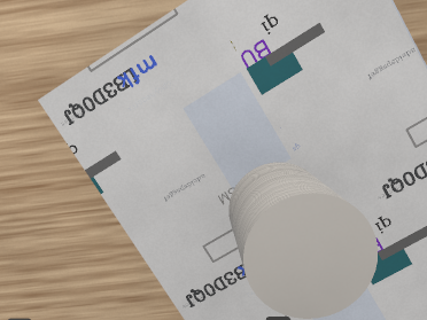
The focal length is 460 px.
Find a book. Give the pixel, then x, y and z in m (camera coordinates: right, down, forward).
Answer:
(325, 116), at (0.041, -0.016, 0.175)

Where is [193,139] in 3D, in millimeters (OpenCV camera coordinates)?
(-8, -8, 174)

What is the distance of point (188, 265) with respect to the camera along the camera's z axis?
0.597 ft

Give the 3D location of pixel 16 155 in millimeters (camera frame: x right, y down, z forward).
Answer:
(-84, -2, 192)

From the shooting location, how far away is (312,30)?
0.556 ft

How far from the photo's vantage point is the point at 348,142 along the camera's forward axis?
0.580 ft

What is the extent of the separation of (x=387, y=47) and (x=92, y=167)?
0.115 meters

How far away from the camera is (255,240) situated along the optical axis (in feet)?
0.424

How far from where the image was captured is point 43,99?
16.8cm

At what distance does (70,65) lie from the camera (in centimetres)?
18.7

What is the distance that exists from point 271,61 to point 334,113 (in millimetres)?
30

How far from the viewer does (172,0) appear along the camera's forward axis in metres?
0.185

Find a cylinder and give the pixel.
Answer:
[301,242]

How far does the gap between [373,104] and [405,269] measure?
0.216 ft

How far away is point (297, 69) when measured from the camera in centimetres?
17.2

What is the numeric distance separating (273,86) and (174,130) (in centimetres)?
3.9
